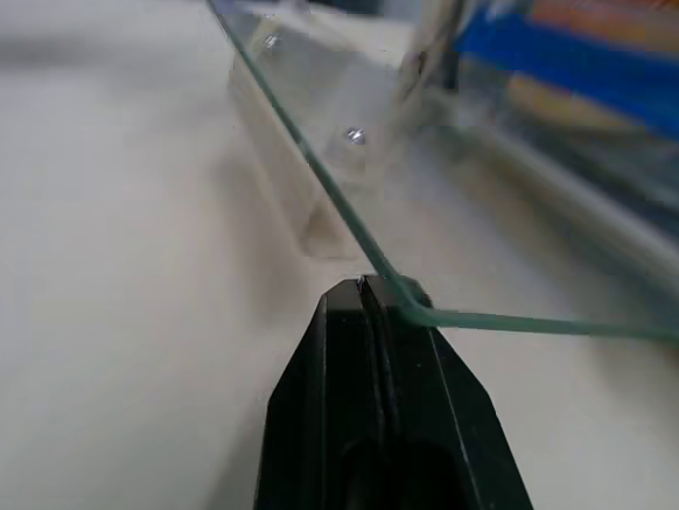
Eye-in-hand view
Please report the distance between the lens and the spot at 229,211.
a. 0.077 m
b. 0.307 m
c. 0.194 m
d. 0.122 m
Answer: c
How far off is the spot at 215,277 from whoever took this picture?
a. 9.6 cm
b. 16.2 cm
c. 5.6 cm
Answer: b
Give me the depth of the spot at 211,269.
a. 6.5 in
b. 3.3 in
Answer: a
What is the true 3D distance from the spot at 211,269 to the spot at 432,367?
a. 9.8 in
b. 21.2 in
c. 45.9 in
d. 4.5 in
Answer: d
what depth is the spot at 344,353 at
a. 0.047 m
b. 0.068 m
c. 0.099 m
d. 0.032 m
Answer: b
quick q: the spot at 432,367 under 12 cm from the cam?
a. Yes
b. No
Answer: a
